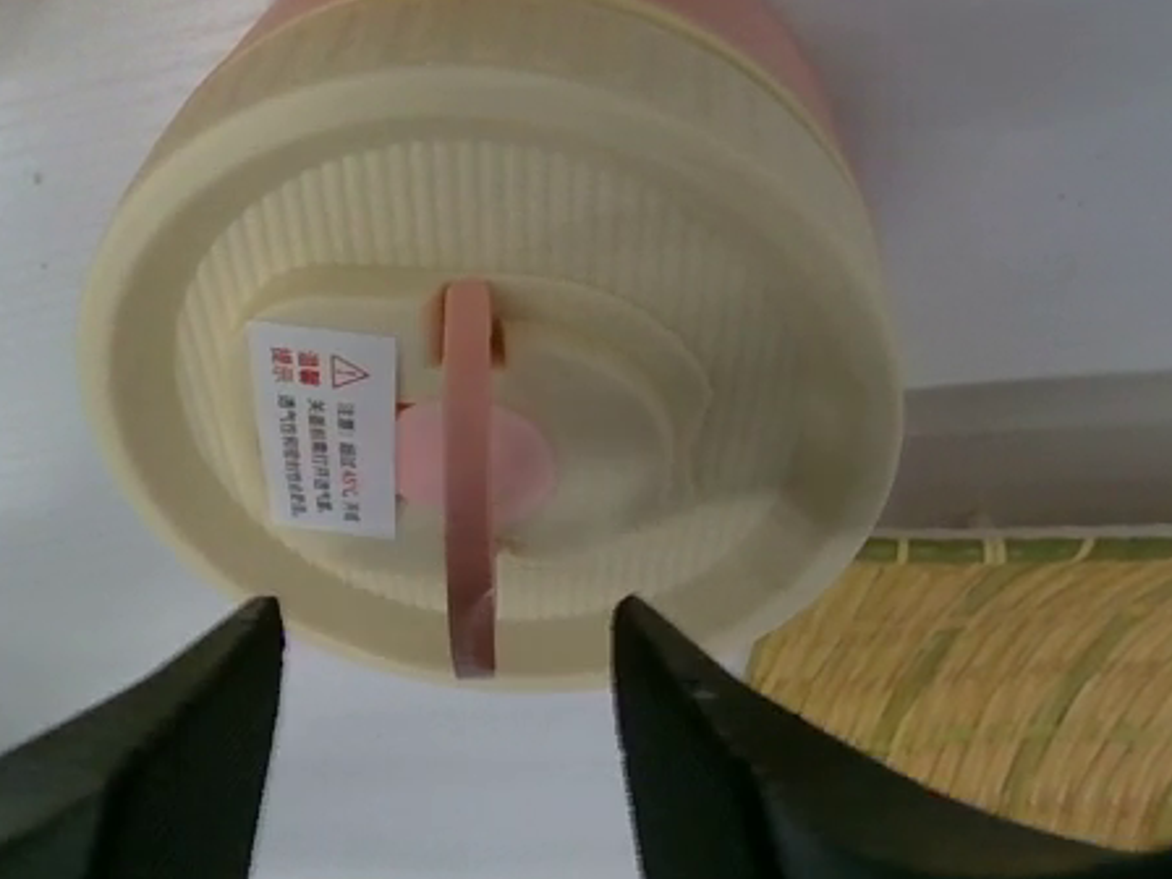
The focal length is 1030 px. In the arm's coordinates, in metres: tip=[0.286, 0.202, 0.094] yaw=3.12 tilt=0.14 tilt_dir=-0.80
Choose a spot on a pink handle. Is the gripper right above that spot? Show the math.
Pink handle: pixel (472, 561)
Where the gripper would land: (453, 535)
Offset right in the image ≈ 0.005 m
Offset up in the image ≈ 0.021 m, after correcting for the viewing angle (in raw pixels, the point is below the landing spot)
Image right, in the arm's axes = (cos(yaw), sin(yaw)) = (cos(3.12), sin(3.12)) = (-1.000, 0.022)
Image up, in the arm's axes = (-sin(yaw), cos(yaw)) = (-0.022, -1.000)
Move = offset right * image right + offset up * image up = 0.005 * (-1.000, 0.022) + 0.021 * (-0.022, -1.000) = (-0.005, -0.021) m
New position = tip + move = (0.286, 0.202) + (-0.005, -0.021) = (0.281, 0.181) m
Distance to move = sqrt((-0.005)^2 + (-0.021)^2) = 0.022 m
Lined up (within 0.02 m)? 0.022 >= 0.02, so no
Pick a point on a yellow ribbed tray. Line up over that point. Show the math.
Yellow ribbed tray: pixel (1092, 686)
Where the gripper would land: (453, 535)
Offset right in the image ≈ 0.156 m
Offset up in the image ≈ -0.095 m
Image right, in the arm's axes = (cos(yaw), sin(yaw)) = (cos(3.12), sin(3.12)) = (-1.000, 0.022)
Image up, in the arm's axes = (-sin(yaw), cos(yaw)) = (-0.022, -1.000)
Move = offset right * image right + offset up * image up = 0.156 * (-1.000, 0.022) + (-0.095) * (-0.022, -1.000) = (-0.154, 0.098) m
New position = tip + move = (0.286, 0.202) + (-0.154, 0.098) = (0.132, 0.300) m
Distance to move = sqrt((-0.154)^2 + 0.098^2) = 0.183 m
Lined up already (within 0.02 m)? 0.183 >= 0.02, so no
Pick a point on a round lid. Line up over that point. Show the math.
Round lid: pixel (540, 160)
Where the gripper would land: (453, 535)
Offset right in the image ≈ 0.010 m
Offset up in the image ≈ 0.061 m
Image right, in the arm's axes = (cos(yaw), sin(yaw)) = (cos(3.12), sin(3.12)) = (-1.000, 0.022)
Image up, in the arm's axes = (-sin(yaw), cos(yaw)) = (-0.022, -1.000)
Move = offset right * image right + offset up * image up = 0.010 * (-1.000, 0.022) + 0.061 * (-0.022, -1.000) = (-0.011, -0.061) m
New position = tip + move = (0.286, 0.202) + (-0.011, -0.061) = (0.275, 0.141) m
Distance to move = sqrt((-0.011)^2 + (-0.061)^2) = 0.062 m
Lined up already (within 0.02 m)? 0.062 >= 0.02, so no
